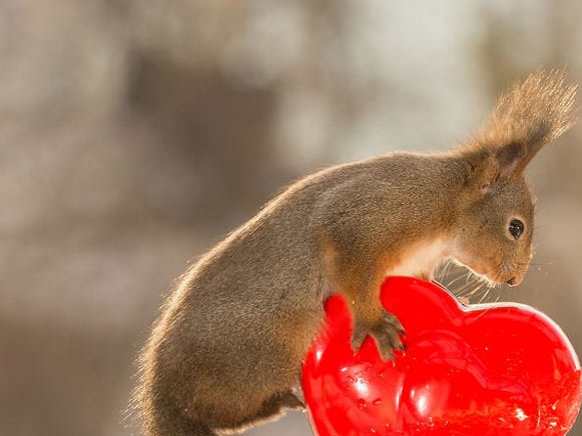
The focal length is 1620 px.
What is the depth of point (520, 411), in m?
0.707
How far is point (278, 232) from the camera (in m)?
0.781
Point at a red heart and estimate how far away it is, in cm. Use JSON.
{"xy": [441, 401], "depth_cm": 70.0}
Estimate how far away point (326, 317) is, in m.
0.768
